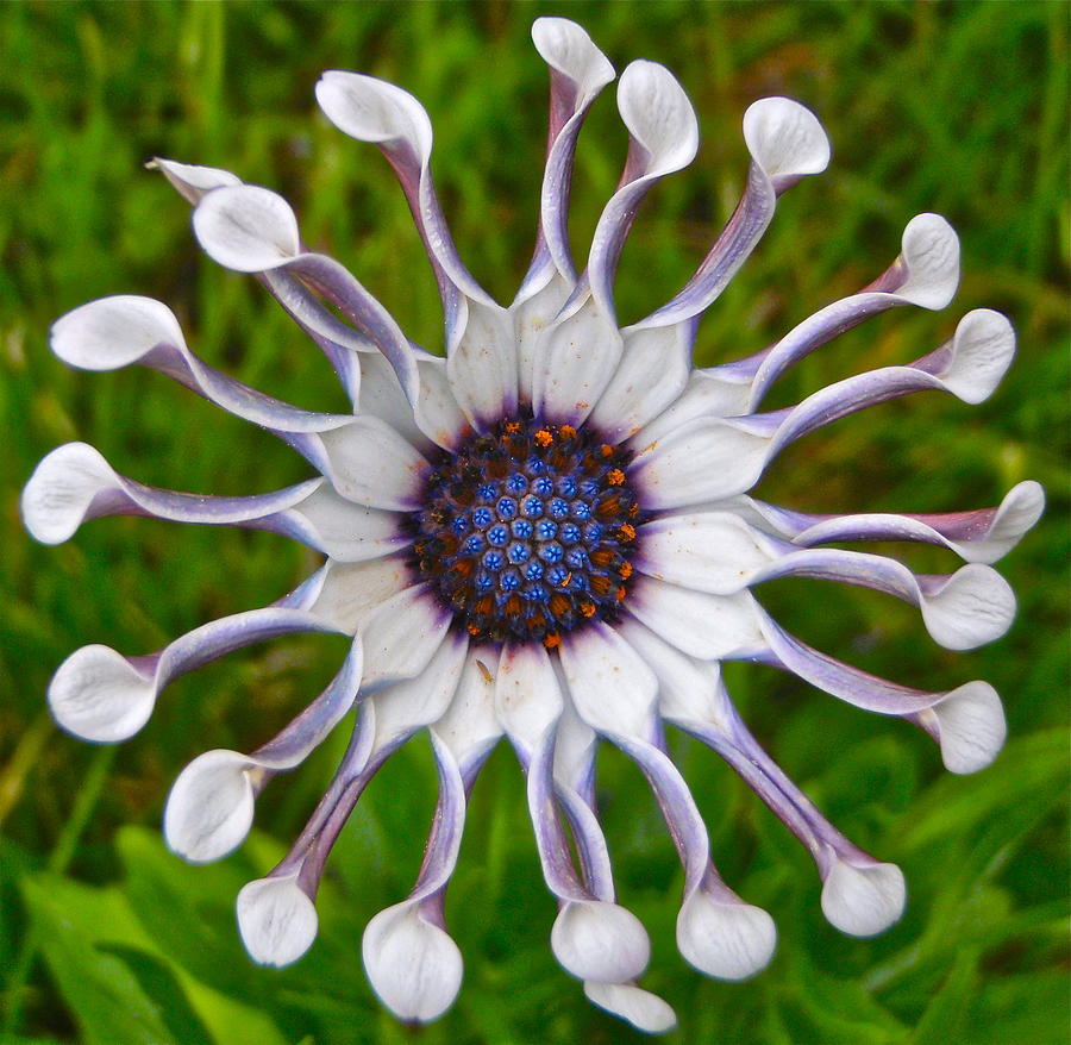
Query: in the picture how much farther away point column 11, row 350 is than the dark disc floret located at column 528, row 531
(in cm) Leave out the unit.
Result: 3.0
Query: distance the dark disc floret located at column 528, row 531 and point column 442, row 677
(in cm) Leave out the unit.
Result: 1.1
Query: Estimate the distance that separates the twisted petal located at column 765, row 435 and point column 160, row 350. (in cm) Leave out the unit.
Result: 3.5
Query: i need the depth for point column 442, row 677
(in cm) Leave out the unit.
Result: 12.0
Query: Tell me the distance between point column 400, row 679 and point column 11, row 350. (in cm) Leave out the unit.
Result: 5.4
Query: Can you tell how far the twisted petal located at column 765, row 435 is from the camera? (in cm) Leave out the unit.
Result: 11.8
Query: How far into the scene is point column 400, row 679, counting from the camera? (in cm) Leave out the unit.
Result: 11.8
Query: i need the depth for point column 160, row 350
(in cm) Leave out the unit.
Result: 10.8
